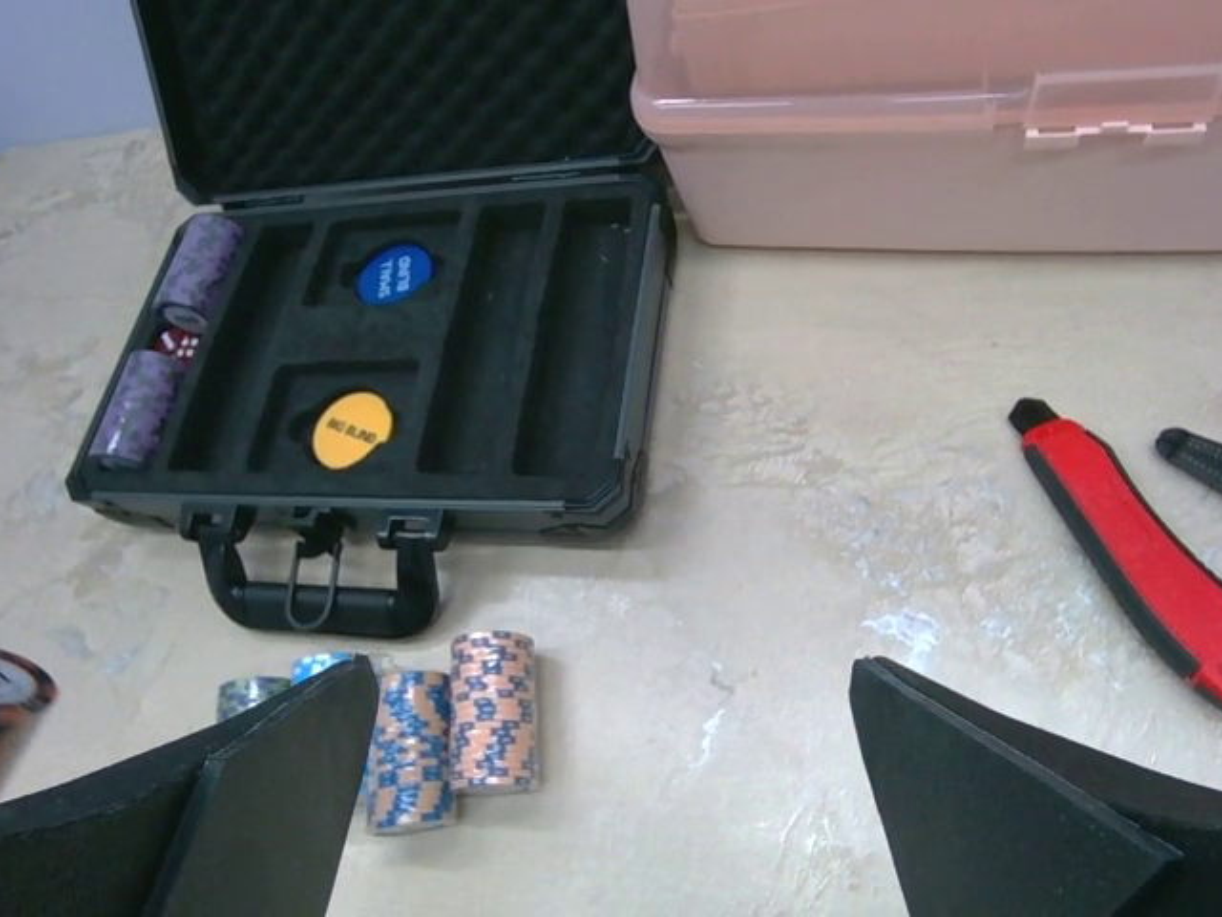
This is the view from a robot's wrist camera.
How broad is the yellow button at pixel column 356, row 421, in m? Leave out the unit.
0.048

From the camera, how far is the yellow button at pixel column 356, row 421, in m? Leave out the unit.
0.461

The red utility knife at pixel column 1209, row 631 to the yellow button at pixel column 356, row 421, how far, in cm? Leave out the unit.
41.6

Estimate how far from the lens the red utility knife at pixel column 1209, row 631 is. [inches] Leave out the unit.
12.9

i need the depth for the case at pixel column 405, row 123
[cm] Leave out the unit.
51.1

